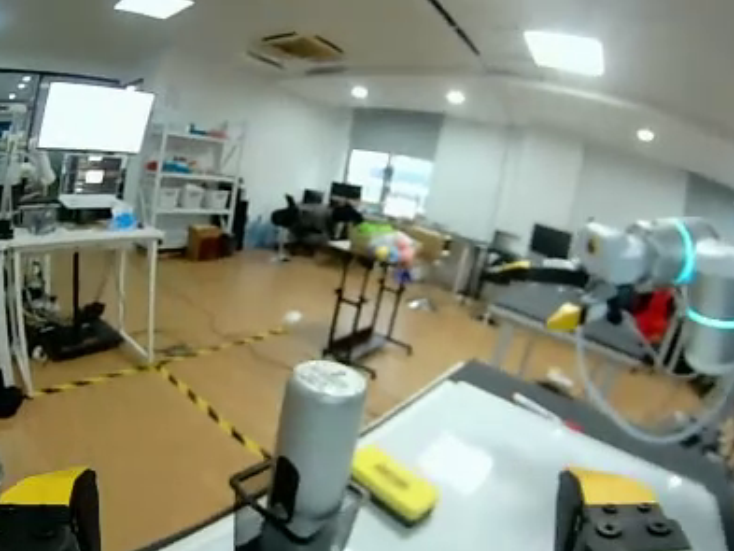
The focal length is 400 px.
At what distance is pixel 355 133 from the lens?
18.768ft

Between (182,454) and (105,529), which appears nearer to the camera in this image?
(105,529)

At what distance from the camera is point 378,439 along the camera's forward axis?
497mm

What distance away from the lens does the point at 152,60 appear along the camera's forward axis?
3.82 metres

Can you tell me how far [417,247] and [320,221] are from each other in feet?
9.87

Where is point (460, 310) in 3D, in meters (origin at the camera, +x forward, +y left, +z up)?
(4.500, -1.087, -0.401)

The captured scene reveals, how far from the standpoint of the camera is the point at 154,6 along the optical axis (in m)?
2.58

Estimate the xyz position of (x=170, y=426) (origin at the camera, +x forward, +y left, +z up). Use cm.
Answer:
(147.4, 84.5, -65.1)

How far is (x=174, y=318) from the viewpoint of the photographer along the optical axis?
2576mm

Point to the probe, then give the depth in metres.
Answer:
(320,437), 0.208 metres

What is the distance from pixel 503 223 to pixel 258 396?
385.8 centimetres

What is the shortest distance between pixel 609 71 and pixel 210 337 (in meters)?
3.80

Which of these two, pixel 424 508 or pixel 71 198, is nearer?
pixel 424 508

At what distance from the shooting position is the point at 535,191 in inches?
177.63

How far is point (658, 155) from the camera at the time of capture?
3592mm

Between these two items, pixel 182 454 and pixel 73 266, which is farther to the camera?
pixel 73 266

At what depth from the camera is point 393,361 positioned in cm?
273.5

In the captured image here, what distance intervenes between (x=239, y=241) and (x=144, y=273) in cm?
164.2
